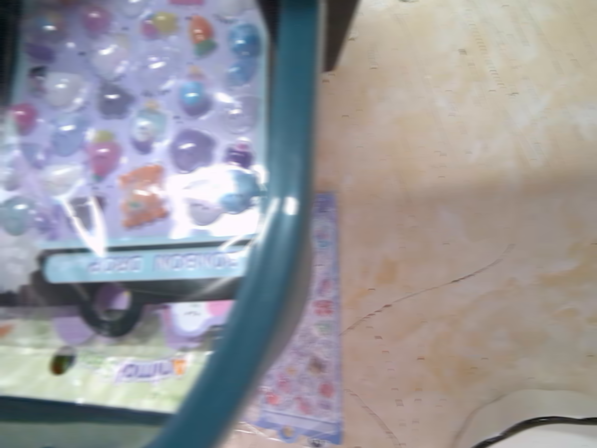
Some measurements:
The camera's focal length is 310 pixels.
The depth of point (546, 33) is 16.2 cm.
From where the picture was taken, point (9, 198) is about 10.7 cm away.
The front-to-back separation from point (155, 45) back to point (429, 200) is 7.8 cm.
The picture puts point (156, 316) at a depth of 9.3 cm.
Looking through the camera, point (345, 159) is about 21.0 cm away.
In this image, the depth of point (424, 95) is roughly 18.8 cm.
